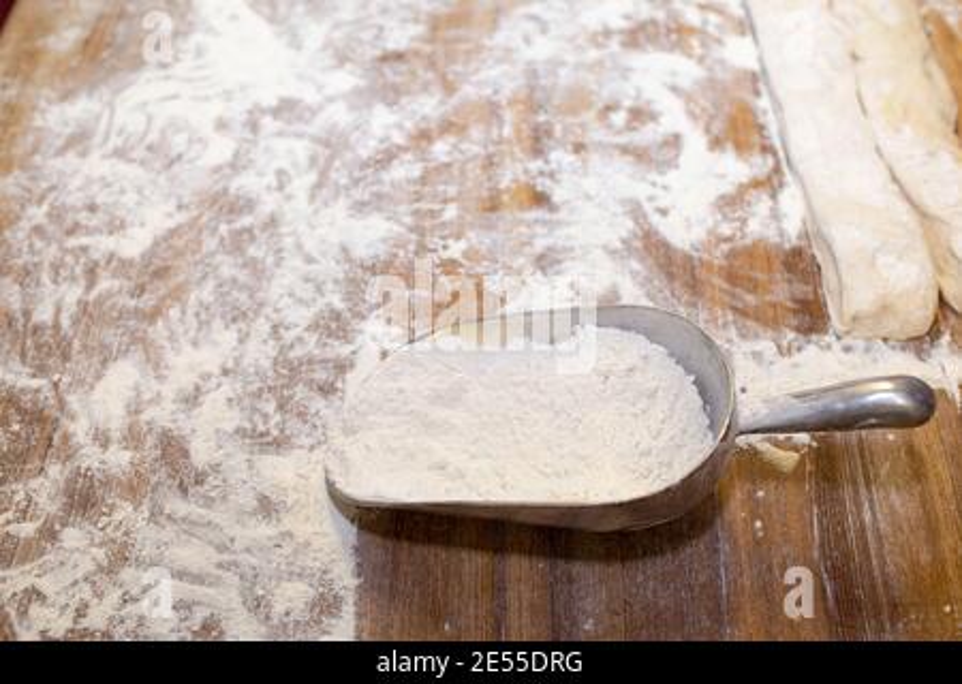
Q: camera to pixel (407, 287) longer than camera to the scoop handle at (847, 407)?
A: Yes.
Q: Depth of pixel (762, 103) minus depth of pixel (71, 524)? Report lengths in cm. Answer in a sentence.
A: Pixel (762, 103) is more remote from the camera than pixel (71, 524) by 19.4 cm.
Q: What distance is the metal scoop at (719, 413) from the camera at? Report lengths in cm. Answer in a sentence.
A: From the viewpoint of this photo, the metal scoop at (719, 413) is 69.2 cm away.
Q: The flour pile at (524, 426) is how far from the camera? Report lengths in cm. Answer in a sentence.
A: The image puts the flour pile at (524, 426) at a depth of 70.3 cm.
